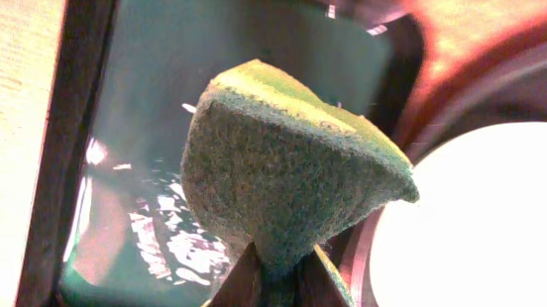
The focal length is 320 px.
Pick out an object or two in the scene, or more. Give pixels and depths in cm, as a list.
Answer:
- bright white plate (495, 226): 25.2 cm
- green sponge (286, 165): 8.0 cm

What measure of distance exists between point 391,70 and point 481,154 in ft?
0.306

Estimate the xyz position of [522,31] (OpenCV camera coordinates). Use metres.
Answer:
(0.179, -0.088, 0.224)

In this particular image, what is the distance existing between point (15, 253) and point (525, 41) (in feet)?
1.320

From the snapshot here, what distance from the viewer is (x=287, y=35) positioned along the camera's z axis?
0.697 feet

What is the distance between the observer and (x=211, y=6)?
8.07 inches

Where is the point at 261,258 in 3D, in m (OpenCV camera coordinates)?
(-0.003, 0.028, 0.087)

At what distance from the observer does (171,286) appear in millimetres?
249

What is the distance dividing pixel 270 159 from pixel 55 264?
0.235 metres

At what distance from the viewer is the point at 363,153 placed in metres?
0.080

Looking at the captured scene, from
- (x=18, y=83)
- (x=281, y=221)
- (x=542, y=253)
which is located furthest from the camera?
(x=542, y=253)

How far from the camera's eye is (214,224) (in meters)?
0.098

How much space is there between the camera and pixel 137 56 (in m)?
0.209

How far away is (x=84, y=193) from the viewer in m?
0.227

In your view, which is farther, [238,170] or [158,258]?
[158,258]

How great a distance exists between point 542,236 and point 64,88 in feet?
1.208

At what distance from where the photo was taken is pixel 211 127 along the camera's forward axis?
0.283ft
